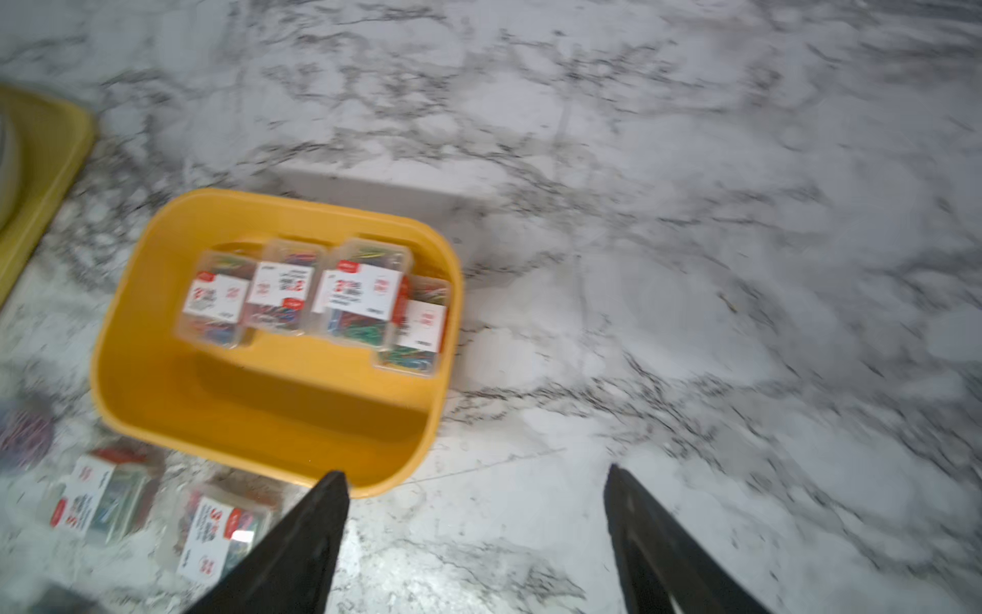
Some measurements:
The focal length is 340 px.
To center on the yellow tray at (x=288, y=408), the arm must translate left.
Projected onto the approach axis, the distance from the fingertips to the yellow tray at (x=288, y=408) comes to 14.6 cm.
